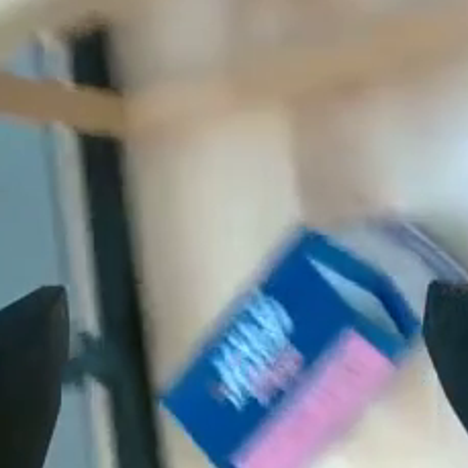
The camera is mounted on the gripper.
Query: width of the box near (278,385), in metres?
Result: My estimate is 0.04 metres.
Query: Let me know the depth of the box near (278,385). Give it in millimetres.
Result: 174 millimetres from the camera.
